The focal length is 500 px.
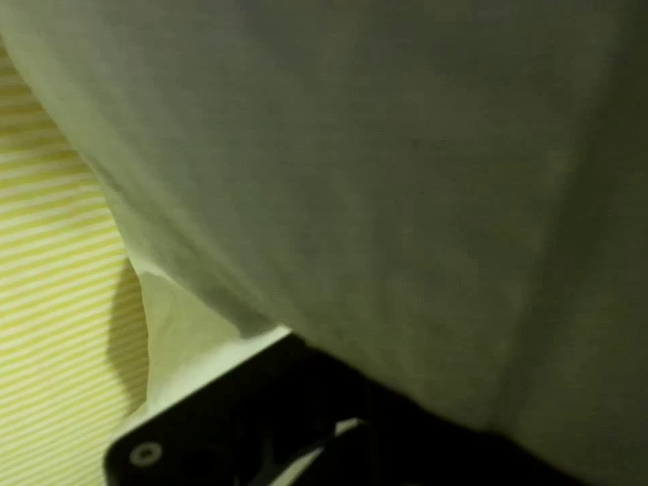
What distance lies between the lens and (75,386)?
0.29 m

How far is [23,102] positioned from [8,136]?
0.02 meters

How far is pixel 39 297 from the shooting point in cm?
24.5

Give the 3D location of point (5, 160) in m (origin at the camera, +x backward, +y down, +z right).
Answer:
(-0.204, -0.035, -0.136)

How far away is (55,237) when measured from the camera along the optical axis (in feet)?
0.77

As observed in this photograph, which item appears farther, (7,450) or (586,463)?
(7,450)

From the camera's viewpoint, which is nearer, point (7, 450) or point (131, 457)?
point (131, 457)

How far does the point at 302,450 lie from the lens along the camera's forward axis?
115mm

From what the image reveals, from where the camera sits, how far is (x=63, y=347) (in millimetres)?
269

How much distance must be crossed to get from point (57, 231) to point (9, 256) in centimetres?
2.4

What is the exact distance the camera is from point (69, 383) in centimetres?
28.5

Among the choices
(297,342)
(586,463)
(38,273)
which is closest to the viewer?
(586,463)

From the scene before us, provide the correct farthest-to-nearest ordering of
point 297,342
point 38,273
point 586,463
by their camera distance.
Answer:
1. point 38,273
2. point 297,342
3. point 586,463

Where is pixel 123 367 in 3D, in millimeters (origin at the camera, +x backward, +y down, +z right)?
(-304, 78, -126)

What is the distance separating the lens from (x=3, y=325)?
0.24 metres

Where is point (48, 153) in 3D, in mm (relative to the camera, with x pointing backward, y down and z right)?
(-213, -40, -122)

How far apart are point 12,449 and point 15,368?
6.3cm

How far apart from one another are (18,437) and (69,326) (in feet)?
0.26

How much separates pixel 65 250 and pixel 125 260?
1.29 inches

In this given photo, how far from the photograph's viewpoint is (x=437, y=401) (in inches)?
3.75

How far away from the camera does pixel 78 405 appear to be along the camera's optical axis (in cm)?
29.7

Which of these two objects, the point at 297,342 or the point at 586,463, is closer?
the point at 586,463

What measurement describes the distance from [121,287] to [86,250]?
0.03 metres
